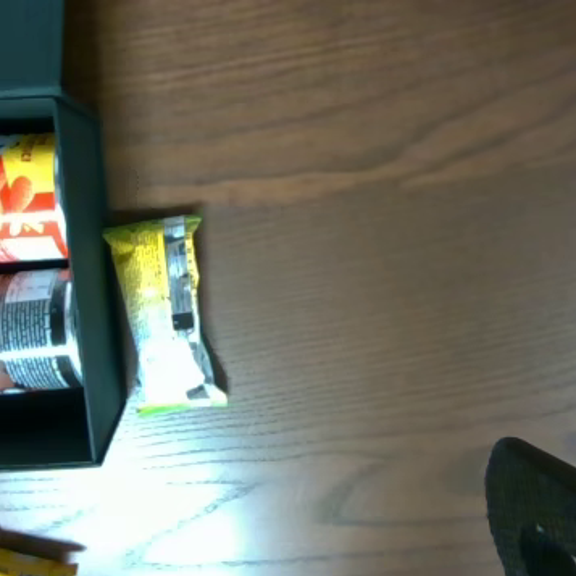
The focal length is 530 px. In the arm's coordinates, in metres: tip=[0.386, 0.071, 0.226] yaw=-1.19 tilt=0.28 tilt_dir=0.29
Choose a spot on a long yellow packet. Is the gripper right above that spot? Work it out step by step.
Long yellow packet: at (152, 244)
Spot straight below the gripper: (216, 288)
Offset right in the picture ~ -0.037 m
Offset up in the picture ~ 0.028 m
Picture right, in the arm's axes = (cos(yaw), sin(yaw)) = (cos(-1.19), sin(-1.19)) = (0.372, -0.928)
Picture up, in the arm's axes = (-sin(yaw), cos(yaw)) = (0.928, 0.372)
Move = offset right * picture right + offset up * picture up = -0.037 * (0.372, -0.928) + 0.028 * (0.928, 0.372) = (0.012, 0.045) m
Goal = tip + move = (0.386, 0.071) + (0.012, 0.045) = (0.398, 0.116) m
Distance to move = sqrt(0.012**2 + 0.045**2) = 0.047 m
Lined up (within 0.02 m)? 0.047 >= 0.02, so no
